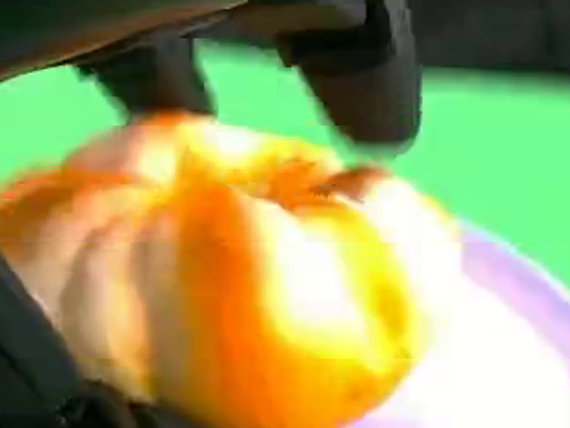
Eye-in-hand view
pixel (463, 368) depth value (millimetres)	224
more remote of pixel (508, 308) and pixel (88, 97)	pixel (88, 97)
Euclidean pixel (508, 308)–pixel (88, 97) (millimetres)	247
